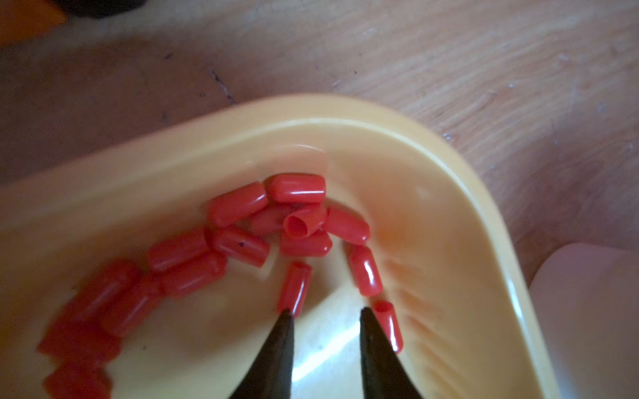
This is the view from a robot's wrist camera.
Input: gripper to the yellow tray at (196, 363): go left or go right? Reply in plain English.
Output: From what I can see, left.
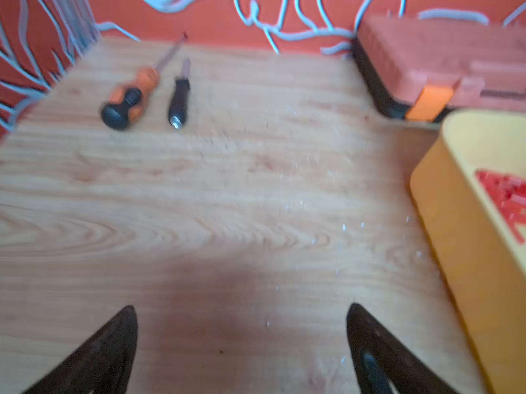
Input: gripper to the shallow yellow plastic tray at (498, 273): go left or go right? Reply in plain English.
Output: From what I can see, right.
